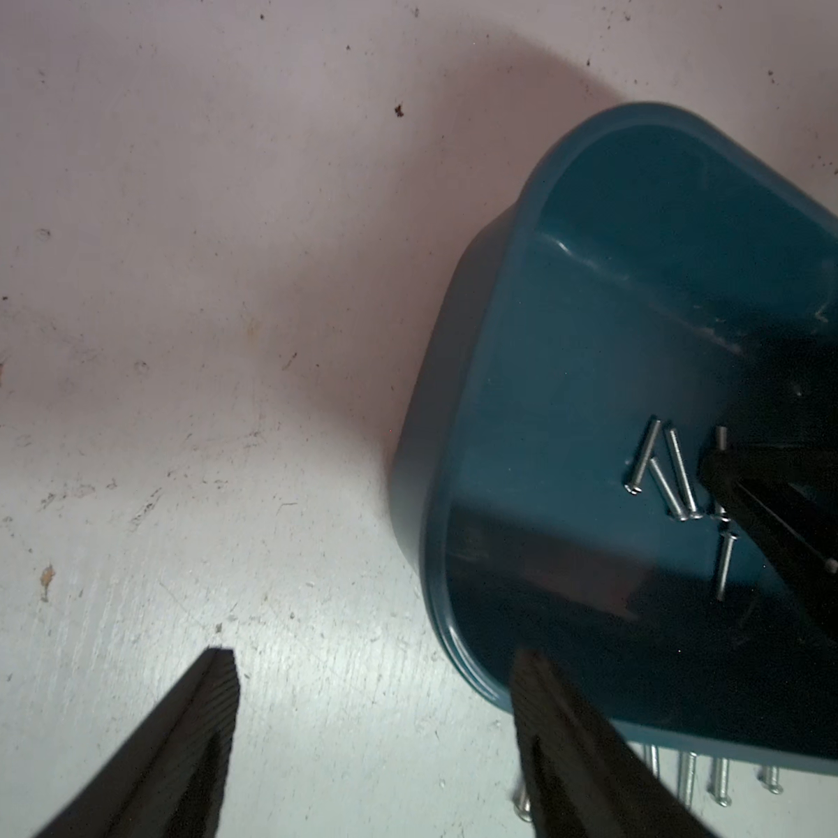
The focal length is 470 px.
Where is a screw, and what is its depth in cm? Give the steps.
Location: (656, 423)
Opposite edges: (630, 493), (659, 420)
Size in the image = √((659 - 630)² + (493 - 420)²) = 79 px
True size ≈ 3.4 cm
Distance from the camera = focal length · true size / size in the image = 470 · 3.4 / 79 = 20.2 cm
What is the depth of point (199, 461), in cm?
16.0
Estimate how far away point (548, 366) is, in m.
0.20
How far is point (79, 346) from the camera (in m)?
0.15
